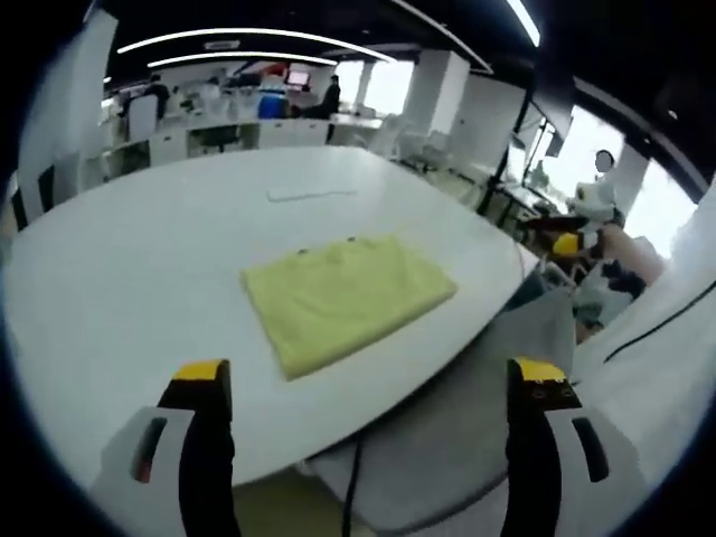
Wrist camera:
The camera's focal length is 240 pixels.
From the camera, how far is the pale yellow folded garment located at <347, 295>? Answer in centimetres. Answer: 39.5 centimetres or so.
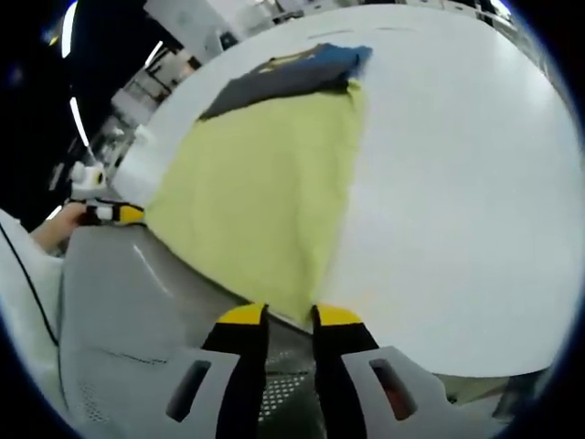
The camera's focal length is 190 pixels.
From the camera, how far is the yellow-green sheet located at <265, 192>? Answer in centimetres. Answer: 17.3 centimetres or so.
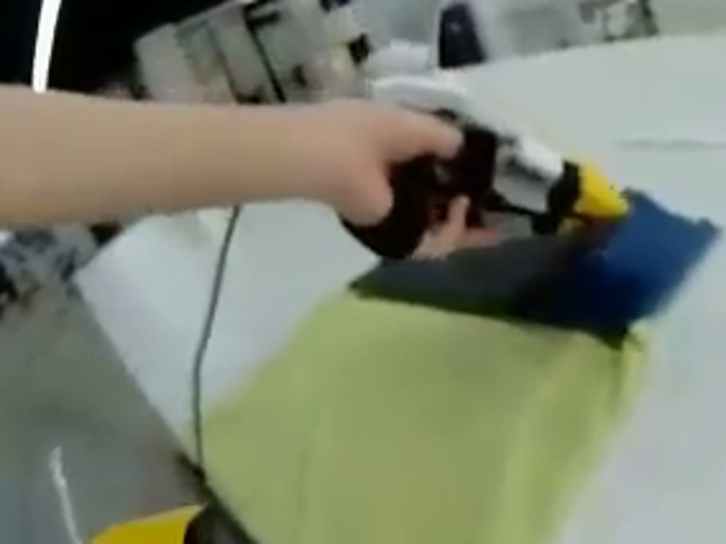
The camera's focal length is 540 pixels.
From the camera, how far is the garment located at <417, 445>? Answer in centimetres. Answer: 34.6 centimetres or so.
